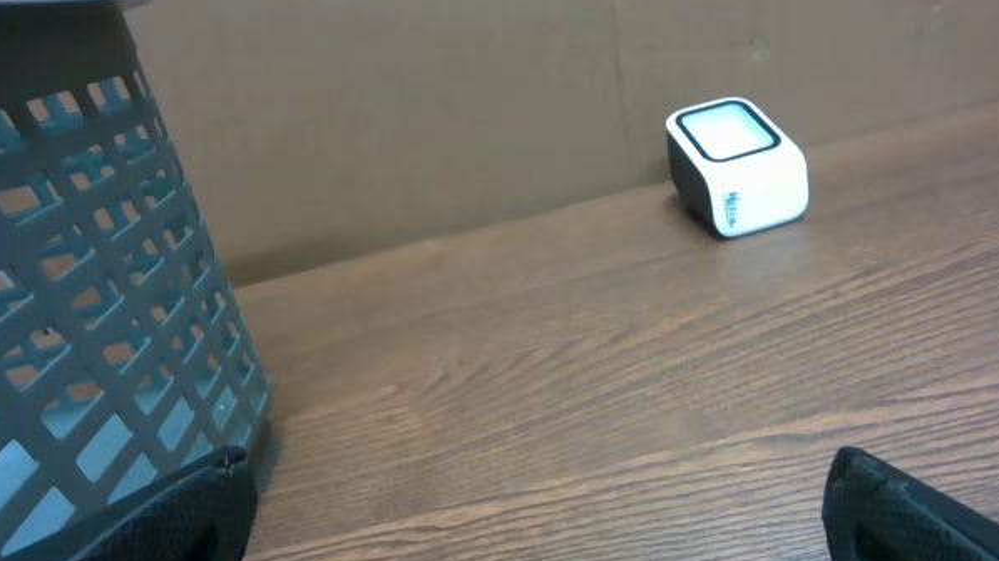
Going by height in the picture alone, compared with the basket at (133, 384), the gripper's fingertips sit lower.
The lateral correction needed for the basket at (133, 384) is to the left.
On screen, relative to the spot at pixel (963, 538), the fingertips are higher.
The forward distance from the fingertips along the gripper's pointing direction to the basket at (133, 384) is 0.113 meters.
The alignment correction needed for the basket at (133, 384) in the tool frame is 0.167 meters to the left and 0.065 meters down.
